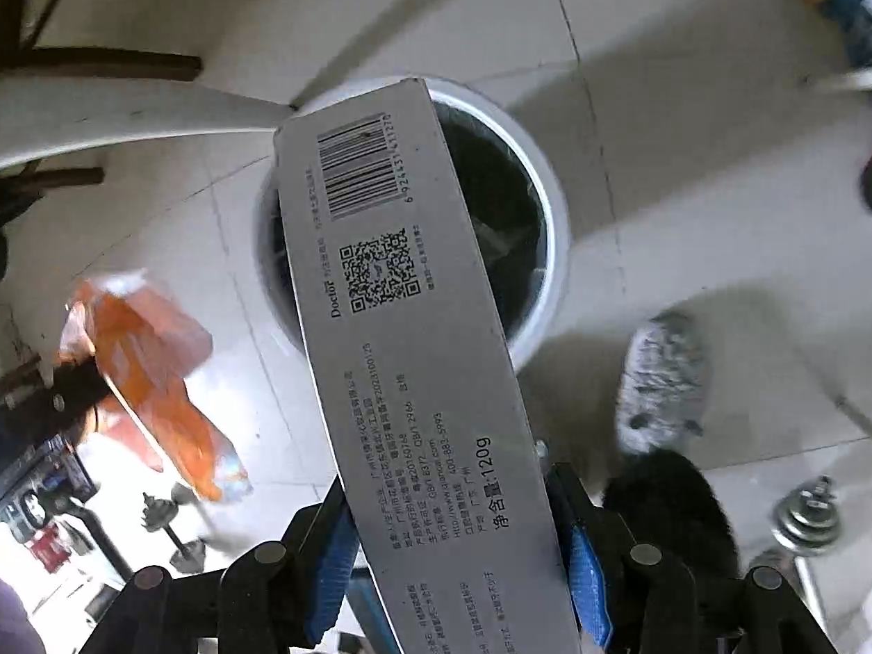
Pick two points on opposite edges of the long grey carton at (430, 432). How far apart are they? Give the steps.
Real size ≈ 4.6 cm
Endpoints: (336, 459), (524, 407)
Apparent size = sqrt((524 - 336)^2 + (459 - 407)^2) = 195 px
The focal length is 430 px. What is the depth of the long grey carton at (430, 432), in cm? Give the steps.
Depth = focal length * real size / apparent size = 430 * 4.6 / 195 = 10.1 cm
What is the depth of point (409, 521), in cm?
9.5
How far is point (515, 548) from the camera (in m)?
0.093
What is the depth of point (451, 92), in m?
0.234
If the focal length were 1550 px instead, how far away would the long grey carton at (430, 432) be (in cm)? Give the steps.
Depth = focal length * real size / apparent size = 1550 * 4.6 / 195 = 36.6 cm
